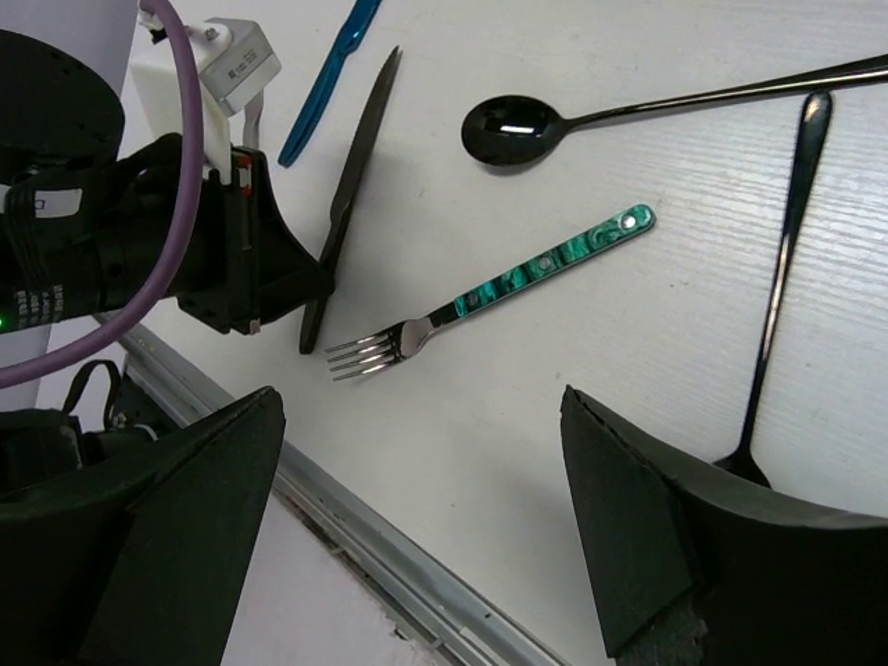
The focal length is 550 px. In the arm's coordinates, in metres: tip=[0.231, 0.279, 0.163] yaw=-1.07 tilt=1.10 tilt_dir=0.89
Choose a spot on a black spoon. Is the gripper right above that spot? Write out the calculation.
Black spoon: pixel (509, 131)
Going straight down, the gripper lands at: (609, 396)
Error right in the picture ≈ -0.043 m
Error up in the picture ≈ 0.139 m
Picture right, in the arm's axes = (cos(yaw), sin(yaw)) = (cos(-1.07), sin(-1.07)) = (0.480, -0.877)
Picture up, in the arm's axes = (-sin(yaw), cos(yaw)) = (0.877, 0.480)
Move = error right · picture right + error up · picture up = -0.043 · (0.480, -0.877) + 0.139 · (0.877, 0.480) = (0.101, 0.104) m
New position = tip + move = (0.231, 0.279) + (0.101, 0.104) = (0.332, 0.383) m
Length of the move = √(0.101² + 0.104²) = 0.145 m
Lined up (within 0.02 m)? 0.145 ≥ 0.02, so no
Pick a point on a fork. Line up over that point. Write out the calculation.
Fork: pixel (362, 357)
Going straight down, the gripper lands at: (609, 396)
Error right in the picture ≈ -0.166 m
Error up in the picture ≈ 0.022 m
Picture right, in the arm's axes = (cos(yaw), sin(yaw)) = (cos(-1.07), sin(-1.07)) = (0.480, -0.877)
Picture up, in the arm's axes = (-sin(yaw), cos(yaw)) = (0.877, 0.480)
Move = error right · picture right + error up · picture up = -0.166 · (0.480, -0.877) + 0.022 · (0.877, 0.480) = (-0.060, 0.156) m
New position = tip + move = (0.231, 0.279) + (-0.060, 0.156) = (0.171, 0.435) m
Length of the move = √((-0.060)² + 0.156²) = 0.167 m
Already lined up (within 0.02 m)? 0.167 ≥ 0.02, so no
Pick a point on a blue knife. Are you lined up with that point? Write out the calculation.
Blue knife: pixel (353, 31)
Going straight down, the gripper lands at: (609, 396)
Error right in the picture ≈ -0.173 m
Error up in the picture ≈ 0.251 m
Picture right, in the arm's axes = (cos(yaw), sin(yaw)) = (cos(-1.07), sin(-1.07)) = (0.480, -0.877)
Picture up, in the arm's axes = (-sin(yaw), cos(yaw)) = (0.877, 0.480)
Move = error right · picture right + error up · picture up = -0.173 · (0.480, -0.877) + 0.251 · (0.877, 0.480) = (0.137, 0.272) m
New position = tip + move = (0.231, 0.279) + (0.137, 0.272) = (0.368, 0.551) m
Length of the move = √(0.137² + 0.272²) = 0.305 m
Lined up (within 0.02 m)? 0.305 ≥ 0.02, so no
